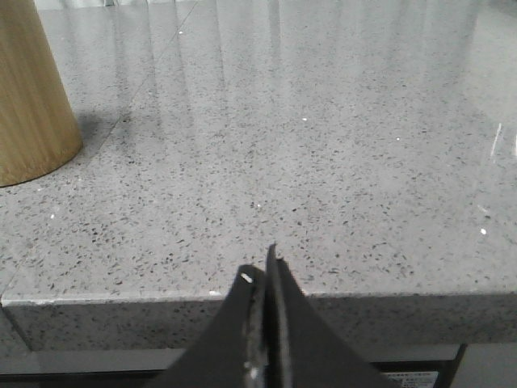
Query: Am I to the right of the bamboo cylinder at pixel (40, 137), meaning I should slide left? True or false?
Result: True.
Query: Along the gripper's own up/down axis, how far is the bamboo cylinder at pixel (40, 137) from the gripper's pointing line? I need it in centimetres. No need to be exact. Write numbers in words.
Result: Up by one centimetre.
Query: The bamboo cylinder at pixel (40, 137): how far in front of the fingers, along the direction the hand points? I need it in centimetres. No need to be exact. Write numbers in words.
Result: Fourteen centimetres.
